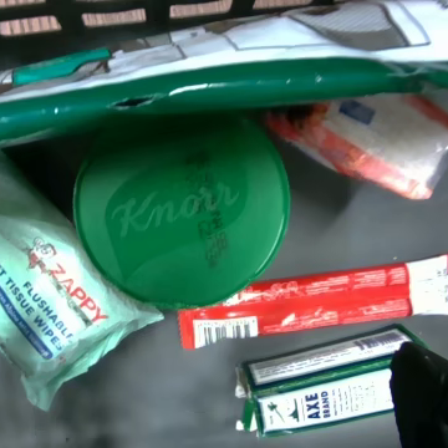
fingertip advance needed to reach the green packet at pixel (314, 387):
0.073 meters
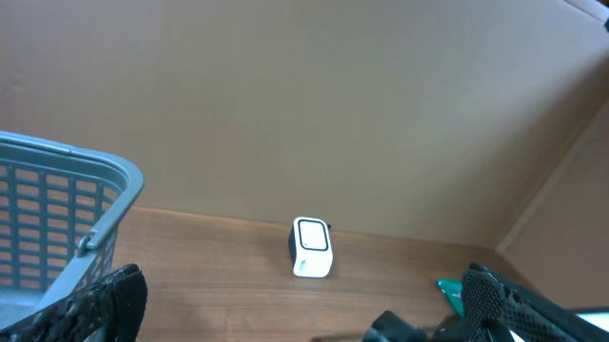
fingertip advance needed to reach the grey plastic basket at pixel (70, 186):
0.289 meters
